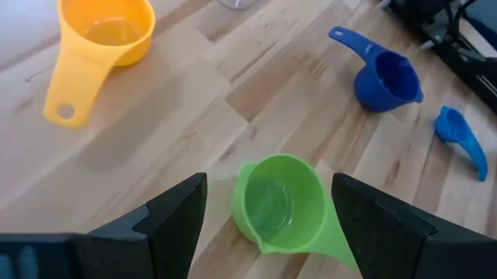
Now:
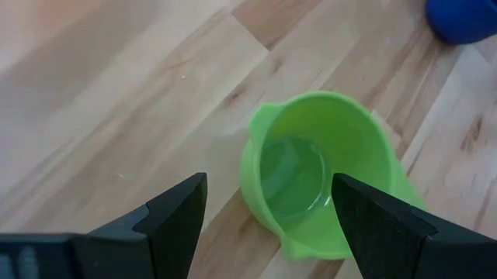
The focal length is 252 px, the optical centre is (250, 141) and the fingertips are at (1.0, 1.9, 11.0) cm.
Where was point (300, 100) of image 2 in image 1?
[268, 159]
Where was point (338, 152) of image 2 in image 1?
[295, 190]
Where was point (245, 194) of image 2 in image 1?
[235, 218]
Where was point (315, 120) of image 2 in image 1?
[279, 170]
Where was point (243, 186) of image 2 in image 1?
[234, 213]
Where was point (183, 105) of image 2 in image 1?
[194, 161]
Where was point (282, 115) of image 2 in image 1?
[257, 169]
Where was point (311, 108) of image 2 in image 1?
[276, 163]
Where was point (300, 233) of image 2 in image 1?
[272, 243]
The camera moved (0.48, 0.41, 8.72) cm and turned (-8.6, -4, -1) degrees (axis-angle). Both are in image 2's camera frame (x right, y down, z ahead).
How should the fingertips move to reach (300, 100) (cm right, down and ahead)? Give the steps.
Same point in image 1: (268, 159)
Lens distortion: small
Without the rotation = (268, 159) rotated by (8.6, 4, 1) degrees = (286, 122)
Shift in y = 122 − 100 = 22 px
Pixels from centre = 122 − 141 = -19 px
Depth = (focal length × move down − pixels from centre × move ahead) ÷ shift = (252 × 0.41 − (-19) × 8.72) ÷ 22 = (103.32 − (-165.68)) ÷ 22 = 269 ÷ 22 = 12.2 cm
Right of the camera = (x − centre x) × depth ÷ focal length = (300 − 250) × 12.2 ÷ 252 = 2.4 cm
Down from the camera = (y − centre y) × depth ÷ focal length = (100 − 141) × 12.2 ÷ 252 = -2.0 cm
From the fingertips = (right, down, depth) − fingertips = (2.4, -2.0, 12.2) − (1.0, 1.9, 11.0) = (1.4, -3.9, 1.2) cm
Would closing now pinch that exact spot? no
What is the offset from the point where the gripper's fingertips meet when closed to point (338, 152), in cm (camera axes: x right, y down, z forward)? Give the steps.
Same point in image 1: (295, 190)
Lens distortion: small
Without the rotation = (295, 190) rotated by (8.6, 4, 1) degrees = (312, 153)
Shift in x = 312 − 338 = -26 px
Pixels from centre = 312 − 250 = 62 px
Depth = (focal length × move right − pixels from centre × move ahead) ÷ shift = (252 × 0.48 − 62 × 8.72) ÷ (-26) = (120.96 − 540.64) ÷ (-26) = -419.68 ÷ (-26) = 16.1 cm
Right of the camera = (x − centre x) × depth ÷ focal length = (338 − 250) × 16.1 ÷ 252 = 5.6 cm
Down from the camera = (y − centre y) × depth ÷ focal length = (152 − 141) × 16.1 ÷ 252 = 0.7 cm
From the fingertips = (right, down, depth) − fingertips = (5.6, 0.7, 16.1) − (1.0, 1.9, 11.0) = (4.6, -1.2, 5.1) cm
Would closing now pinch that exact spot? no
